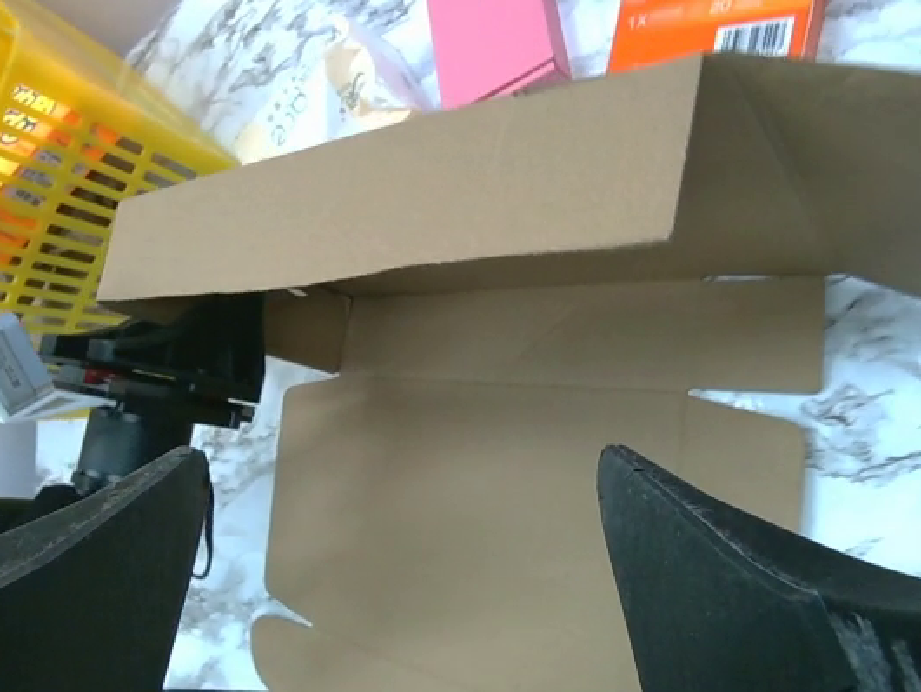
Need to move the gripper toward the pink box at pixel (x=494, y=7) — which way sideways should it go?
right
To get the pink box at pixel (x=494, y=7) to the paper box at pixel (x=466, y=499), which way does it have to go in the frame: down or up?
down
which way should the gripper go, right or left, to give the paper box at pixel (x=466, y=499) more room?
left
